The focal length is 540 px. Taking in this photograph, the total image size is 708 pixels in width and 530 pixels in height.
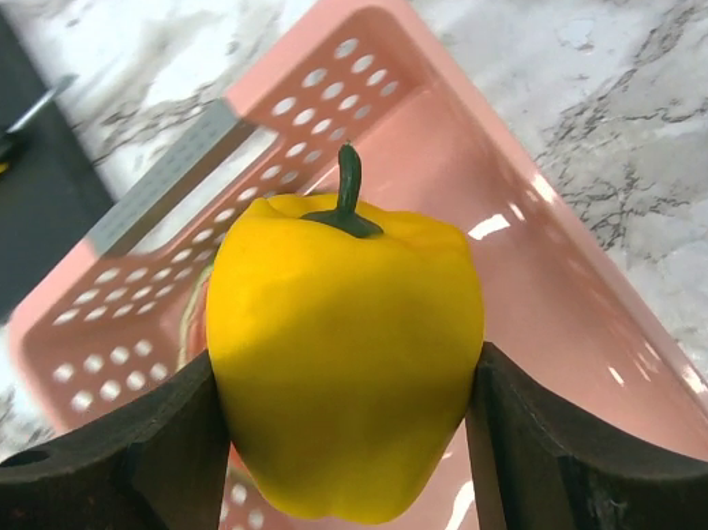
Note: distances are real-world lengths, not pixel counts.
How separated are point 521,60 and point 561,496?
0.208 meters

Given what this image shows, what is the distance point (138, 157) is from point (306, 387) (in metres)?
0.230

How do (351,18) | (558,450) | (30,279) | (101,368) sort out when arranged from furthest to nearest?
1. (30,279)
2. (101,368)
3. (351,18)
4. (558,450)

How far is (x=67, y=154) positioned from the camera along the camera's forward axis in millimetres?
294

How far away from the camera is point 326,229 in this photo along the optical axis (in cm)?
11.8

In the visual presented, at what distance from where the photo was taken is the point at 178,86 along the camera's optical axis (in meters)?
0.290

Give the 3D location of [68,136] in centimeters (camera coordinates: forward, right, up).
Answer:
(30.3, -15.6, 7.0)

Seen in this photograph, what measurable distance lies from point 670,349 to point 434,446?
74 millimetres

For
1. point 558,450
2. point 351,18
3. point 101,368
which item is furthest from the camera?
point 101,368

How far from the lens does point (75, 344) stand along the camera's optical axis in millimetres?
246

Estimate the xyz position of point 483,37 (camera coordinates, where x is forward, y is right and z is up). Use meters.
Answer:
(0.237, 0.057, 0.101)

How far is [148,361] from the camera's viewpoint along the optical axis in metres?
0.280

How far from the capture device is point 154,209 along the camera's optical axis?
0.201 m

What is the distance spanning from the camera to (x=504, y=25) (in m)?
0.234

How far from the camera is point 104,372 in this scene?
0.256m

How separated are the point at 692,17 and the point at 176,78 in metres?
0.243

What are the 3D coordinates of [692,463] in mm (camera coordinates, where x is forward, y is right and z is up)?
(63, 42, -25)

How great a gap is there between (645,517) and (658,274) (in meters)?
0.200

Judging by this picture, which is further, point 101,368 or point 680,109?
point 101,368

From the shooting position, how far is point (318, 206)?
13.7 cm

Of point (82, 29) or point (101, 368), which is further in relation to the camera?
point (82, 29)

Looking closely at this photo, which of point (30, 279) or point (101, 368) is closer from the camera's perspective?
point (101, 368)
